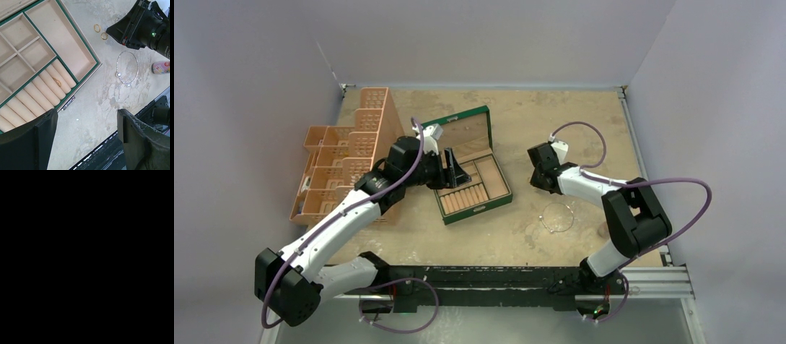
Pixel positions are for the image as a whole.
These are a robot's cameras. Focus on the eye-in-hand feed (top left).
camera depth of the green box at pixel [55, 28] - 284 mm
